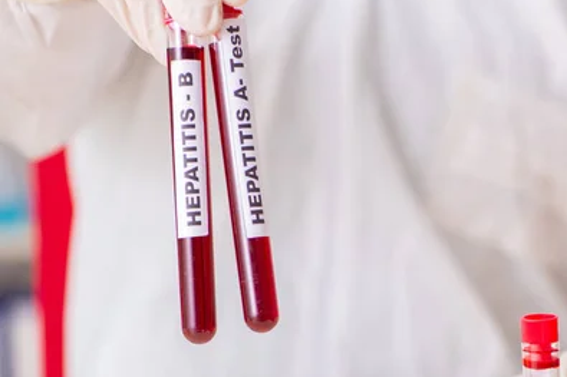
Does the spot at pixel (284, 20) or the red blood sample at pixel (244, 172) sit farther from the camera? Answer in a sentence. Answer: The spot at pixel (284, 20) is more distant.
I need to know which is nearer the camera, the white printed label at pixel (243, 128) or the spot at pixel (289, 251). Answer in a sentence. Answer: The white printed label at pixel (243, 128) is closest.
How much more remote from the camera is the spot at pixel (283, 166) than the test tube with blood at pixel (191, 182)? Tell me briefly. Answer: Close to 36.7 centimetres.
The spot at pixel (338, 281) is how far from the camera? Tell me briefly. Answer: Around 106.2 centimetres.
